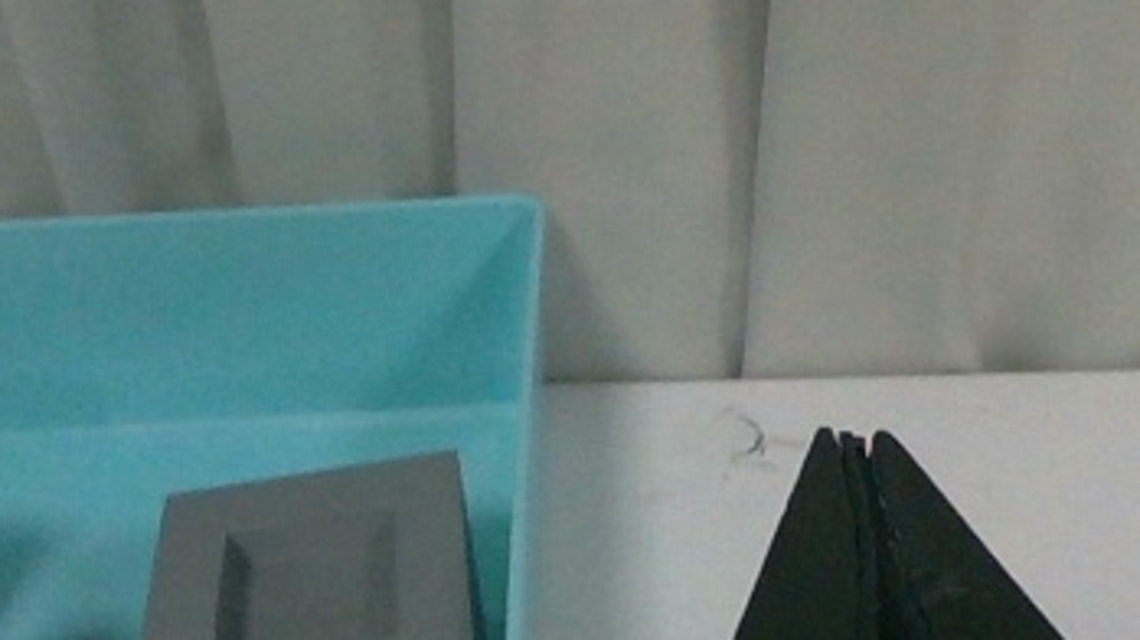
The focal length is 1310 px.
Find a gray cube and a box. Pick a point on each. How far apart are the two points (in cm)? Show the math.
Gray cube: pixel (315, 599), depth ≈ 37.7 cm
Box: pixel (338, 360), depth ≈ 52.6 cm
Offset across the image ≈ 5.8 cm
Depth offset = 52.6 − 37.7 = 14.9 cm
Distance = √(offset across the image² + depth offset²) = √(5.8² + 14.9²) = 16.0 cm
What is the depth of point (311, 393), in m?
0.533
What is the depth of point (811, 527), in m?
0.086
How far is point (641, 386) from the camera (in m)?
0.559
